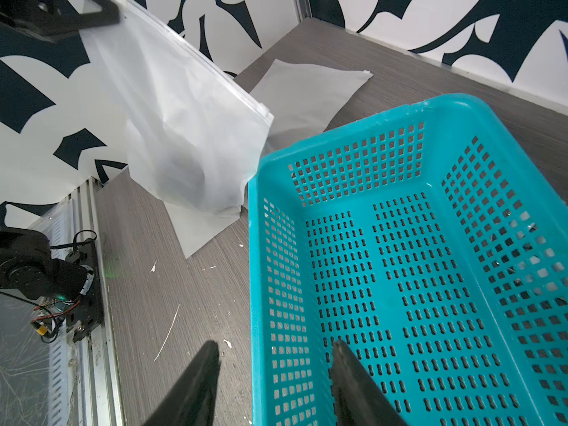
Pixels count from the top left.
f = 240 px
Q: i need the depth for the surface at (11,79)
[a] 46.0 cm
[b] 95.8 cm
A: [a]
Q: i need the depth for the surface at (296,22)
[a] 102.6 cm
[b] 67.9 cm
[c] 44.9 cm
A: [b]
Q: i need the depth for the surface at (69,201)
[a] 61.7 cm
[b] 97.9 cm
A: [a]
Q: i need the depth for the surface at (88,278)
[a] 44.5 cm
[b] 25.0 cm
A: [a]
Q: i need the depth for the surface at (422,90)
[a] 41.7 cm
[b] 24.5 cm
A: [a]
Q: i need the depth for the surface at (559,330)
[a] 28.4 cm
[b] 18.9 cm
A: [b]
